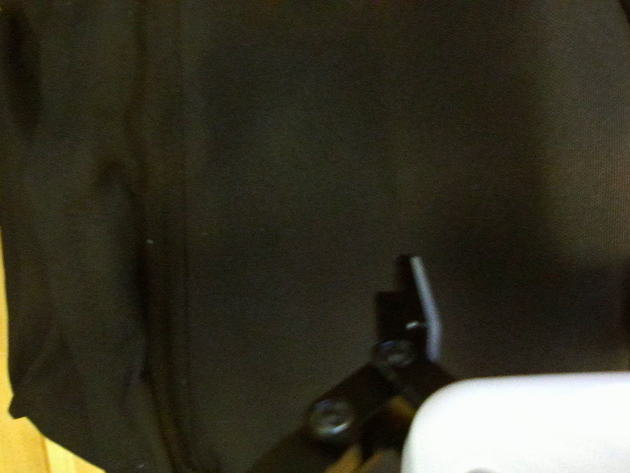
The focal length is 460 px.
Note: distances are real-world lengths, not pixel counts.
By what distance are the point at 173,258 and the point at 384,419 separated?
5.56 inches

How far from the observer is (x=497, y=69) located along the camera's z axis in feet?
0.538

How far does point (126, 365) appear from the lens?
0.211 metres

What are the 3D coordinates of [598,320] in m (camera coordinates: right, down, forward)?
(0.101, 0.030, 0.156)

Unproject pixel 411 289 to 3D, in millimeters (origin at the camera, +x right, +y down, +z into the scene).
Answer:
(27, 15, 125)

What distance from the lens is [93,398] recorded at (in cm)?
22.0

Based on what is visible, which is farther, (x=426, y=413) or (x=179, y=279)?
(x=179, y=279)

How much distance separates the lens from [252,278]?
0.204 m

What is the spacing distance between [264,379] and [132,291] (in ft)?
0.231

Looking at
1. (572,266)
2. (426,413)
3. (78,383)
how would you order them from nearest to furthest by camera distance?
(426,413) → (572,266) → (78,383)

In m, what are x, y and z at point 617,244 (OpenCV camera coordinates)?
(0.106, 0.003, 0.153)

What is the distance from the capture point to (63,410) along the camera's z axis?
0.261 metres

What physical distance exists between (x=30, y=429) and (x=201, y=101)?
0.371 m

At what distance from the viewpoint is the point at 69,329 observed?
217 millimetres

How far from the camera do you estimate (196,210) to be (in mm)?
211

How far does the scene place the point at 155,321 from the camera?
0.213 m

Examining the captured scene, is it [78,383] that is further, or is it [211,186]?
[78,383]

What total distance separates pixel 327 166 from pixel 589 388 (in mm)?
135

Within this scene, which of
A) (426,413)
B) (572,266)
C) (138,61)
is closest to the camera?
(426,413)

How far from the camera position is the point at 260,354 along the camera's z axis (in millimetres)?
204

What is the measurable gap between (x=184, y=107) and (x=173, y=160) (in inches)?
0.95

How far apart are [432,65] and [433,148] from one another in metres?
0.031

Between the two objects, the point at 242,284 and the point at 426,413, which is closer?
the point at 426,413
